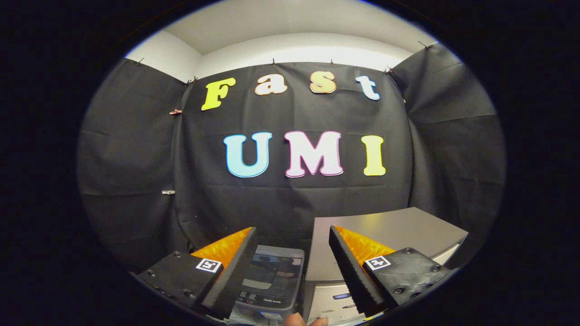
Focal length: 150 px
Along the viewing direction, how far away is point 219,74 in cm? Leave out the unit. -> 93.5
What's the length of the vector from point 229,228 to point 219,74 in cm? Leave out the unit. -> 146.8
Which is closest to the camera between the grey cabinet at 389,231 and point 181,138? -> grey cabinet at 389,231
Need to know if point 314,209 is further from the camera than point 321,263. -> yep
